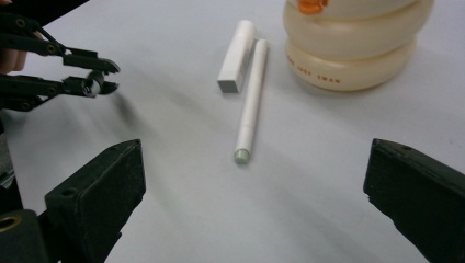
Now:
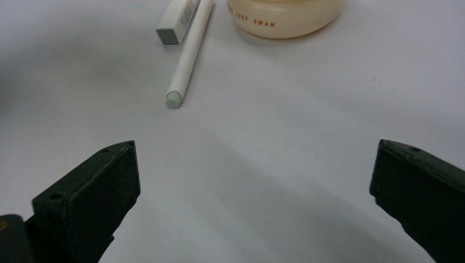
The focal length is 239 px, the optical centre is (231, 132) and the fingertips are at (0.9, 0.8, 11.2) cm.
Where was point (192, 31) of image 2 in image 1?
[252, 82]
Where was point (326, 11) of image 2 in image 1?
[392, 66]
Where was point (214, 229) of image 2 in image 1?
out of view
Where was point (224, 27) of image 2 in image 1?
[281, 74]
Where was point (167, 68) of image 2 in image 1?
[229, 118]
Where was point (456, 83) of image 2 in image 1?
out of view
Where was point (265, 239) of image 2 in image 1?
out of view
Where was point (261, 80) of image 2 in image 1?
[327, 137]
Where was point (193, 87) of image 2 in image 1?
[258, 141]
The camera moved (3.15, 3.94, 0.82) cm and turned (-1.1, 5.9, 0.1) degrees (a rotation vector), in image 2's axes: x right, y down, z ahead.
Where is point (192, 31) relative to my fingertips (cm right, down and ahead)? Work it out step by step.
Match in image 1: (252, 82)
Lens distortion: small
Corrected for the turn = (252, 82) rotated by (1.1, -5.9, -0.1) degrees = (227, 77)
Shift in y = 77 - 31 = 46 px
Pixels from centre = 77 - 132 = -55 px
Depth = (focal length * move down - pixels from centre * move ahead) / shift = (239 * 3.94 - (-55) * 0.82) / 46 = (941.66 - (-45.1)) / 46 = 986.76 / 46 = 21.5 cm
Right of the camera = (x - centre x) * depth / focal length = (192 - 231) * 21.5 / 239 = -3.5 cm
Down from the camera = (y - centre y) * depth / focal length = (31 - 132) * 21.5 / 239 = -9.1 cm
From the fingertips = (right, down, depth) - fingertips = (-3.5, -9.1, 21.5) - (0.9, 0.8, 11.2) = (-4.4, -9.9, 10.3) cm
Would closing now pinch that exact spot? no
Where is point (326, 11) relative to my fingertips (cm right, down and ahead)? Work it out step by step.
Match in image 1: (392, 66)
Lens distortion: small
Corrected for the turn = (392, 66) rotated by (1.1, -5.9, -0.1) degrees = (359, 65)
Shift in y = 65 - 11 = 54 px
Pixels from centre = 65 - 132 = -67 px
Depth = (focal length * move down - pixels from centre * move ahead) / shift = (239 * 3.94 - (-67) * 0.82) / 54 = (941.66 - (-54.94)) / 54 = 996.6 / 54 = 18.5 cm
Right of the camera = (x - centre x) * depth / focal length = (326 - 231) * 18.5 / 239 = 7.4 cm
Down from the camera = (y - centre y) * depth / focal length = (11 - 132) * 18.5 / 239 = -9.4 cm
From the fingertips = (right, down, depth) - fingertips = (7.4, -9.4, 18.5) - (0.9, 0.8, 11.2) = (6.5, -10.2, 7.3) cm
Would closing now pinch that exact spot? no
